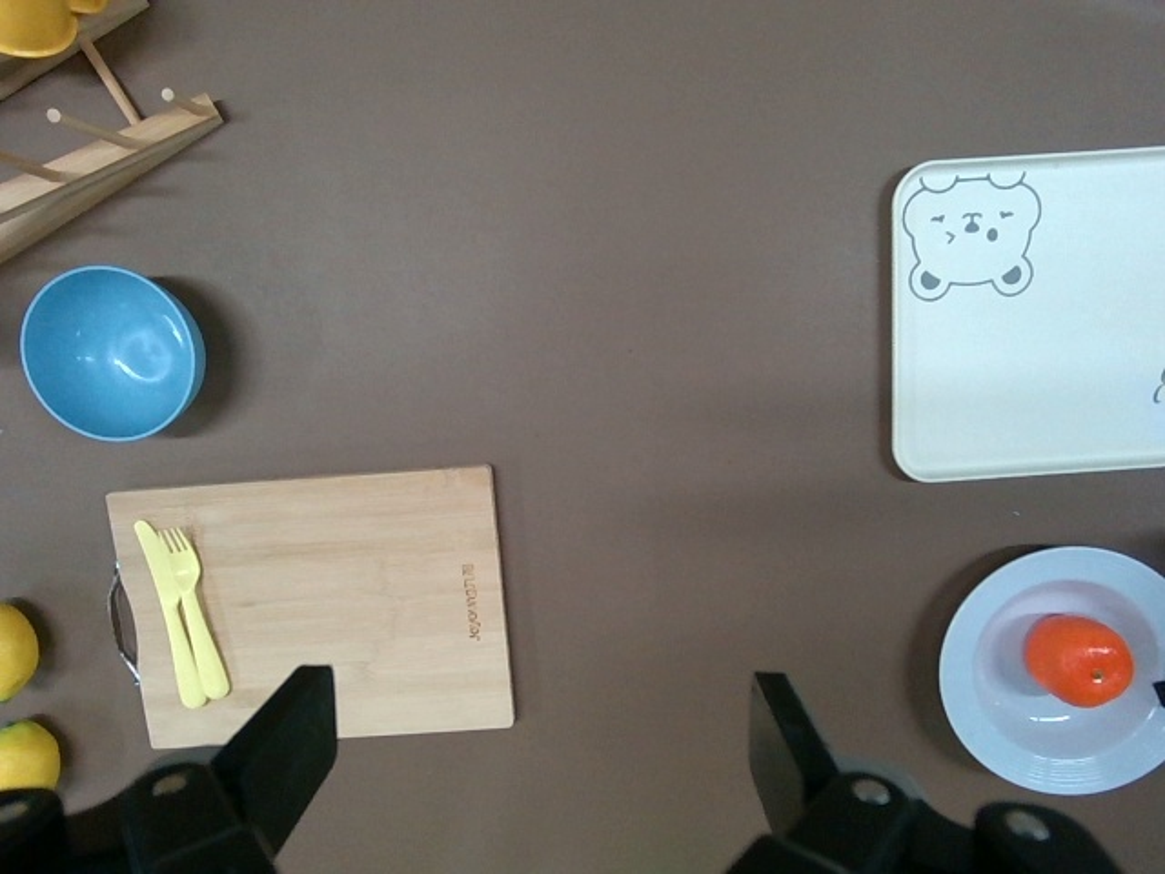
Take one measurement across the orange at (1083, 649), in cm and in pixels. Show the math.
Actual span ≈ 7.5 cm
Opposite edges: (1059, 699), (1098, 621)
Span in the image = √((1098 - 1059)² + (699 - 621)²) = 87 px
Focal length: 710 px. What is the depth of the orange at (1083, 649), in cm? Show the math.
Depth = focal length × actual span / span in the image = 710 × 7.5 / 87 = 61.2 cm
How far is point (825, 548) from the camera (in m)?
0.626
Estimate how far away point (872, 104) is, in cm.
57.1
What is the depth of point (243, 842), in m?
0.086
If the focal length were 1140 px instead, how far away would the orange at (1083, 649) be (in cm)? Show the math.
Depth = focal length × actual span / span in the image = 1140 × 7.5 / 87 = 98.3 cm
